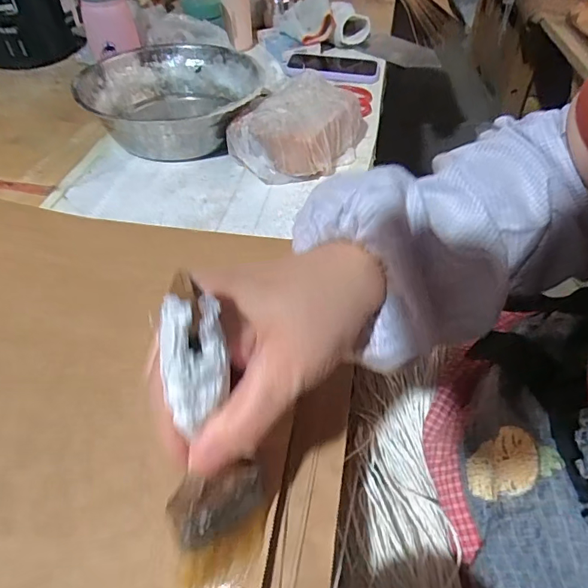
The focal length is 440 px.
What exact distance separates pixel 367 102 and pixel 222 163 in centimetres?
26.3

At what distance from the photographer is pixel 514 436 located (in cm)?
27.8

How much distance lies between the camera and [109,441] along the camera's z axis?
0.927 feet

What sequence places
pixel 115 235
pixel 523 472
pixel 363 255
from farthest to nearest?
pixel 115 235, pixel 523 472, pixel 363 255

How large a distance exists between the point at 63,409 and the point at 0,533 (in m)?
0.077

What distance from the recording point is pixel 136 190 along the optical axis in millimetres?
516

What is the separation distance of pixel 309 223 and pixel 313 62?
2.068ft

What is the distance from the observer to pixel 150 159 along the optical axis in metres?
0.557

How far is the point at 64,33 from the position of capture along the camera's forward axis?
0.791 metres

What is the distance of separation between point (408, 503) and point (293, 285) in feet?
0.835

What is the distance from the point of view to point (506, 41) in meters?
1.752

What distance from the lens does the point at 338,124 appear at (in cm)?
52.6

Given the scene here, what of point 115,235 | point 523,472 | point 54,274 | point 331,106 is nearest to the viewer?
point 523,472

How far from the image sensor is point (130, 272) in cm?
39.1

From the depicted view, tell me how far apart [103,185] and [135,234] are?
127 mm

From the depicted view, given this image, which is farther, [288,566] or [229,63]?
[229,63]

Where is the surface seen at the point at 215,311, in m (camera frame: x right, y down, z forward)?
(-0.027, 0.006, 0.155)

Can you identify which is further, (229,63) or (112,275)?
(229,63)

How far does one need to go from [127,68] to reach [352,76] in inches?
13.48

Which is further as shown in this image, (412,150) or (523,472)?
(412,150)

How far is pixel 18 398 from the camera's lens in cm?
30.3

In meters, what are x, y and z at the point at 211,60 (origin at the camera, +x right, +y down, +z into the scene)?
(-0.119, -0.339, 0.643)

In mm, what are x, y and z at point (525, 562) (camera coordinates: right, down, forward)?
(134, 156, 257)
